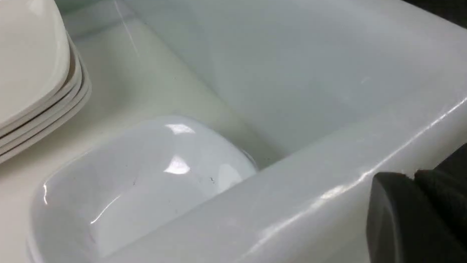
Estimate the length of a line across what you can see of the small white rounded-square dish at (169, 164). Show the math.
Actual size ≈ 12.4 cm
Edge pixels: (27, 242), (219, 135)
Size in pixels = √((219 - 27)² + (242 - 135)²) = 220 px
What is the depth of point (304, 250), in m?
0.122
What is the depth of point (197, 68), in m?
0.411
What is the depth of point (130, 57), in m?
0.453
